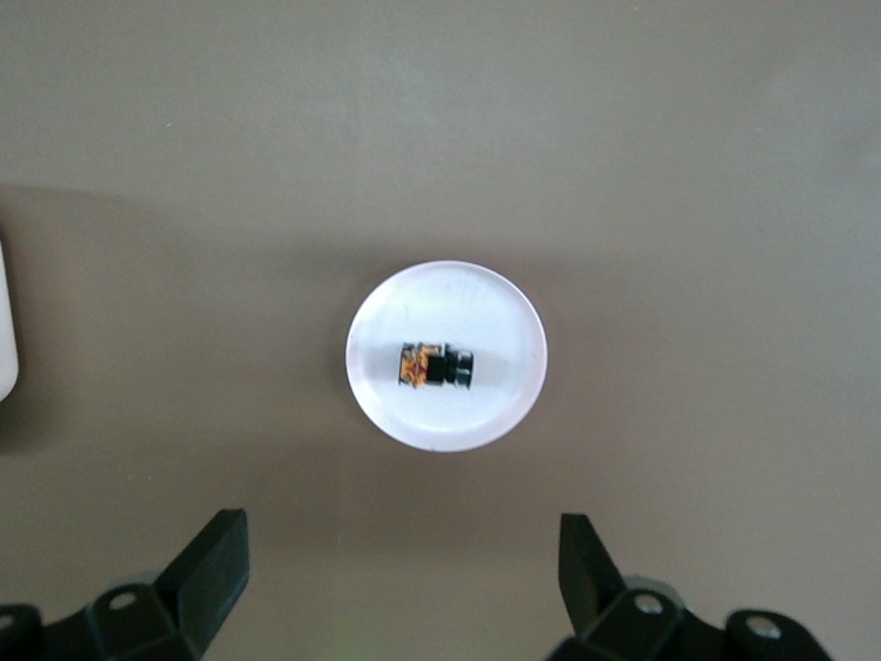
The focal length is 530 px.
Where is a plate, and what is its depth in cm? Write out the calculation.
Pixel: (454, 306)
Endpoints: (346, 356), (545, 356)
Size in pixels = 545 − 346 = 199 px
True size ≈ 18.6 cm
Distance from the camera = focal length × true size ÷ size in pixels = 530 × 18.6 ÷ 199 = 49.5 cm
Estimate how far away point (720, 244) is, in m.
0.49
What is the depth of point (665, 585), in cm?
59.1
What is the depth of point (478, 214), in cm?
47.5
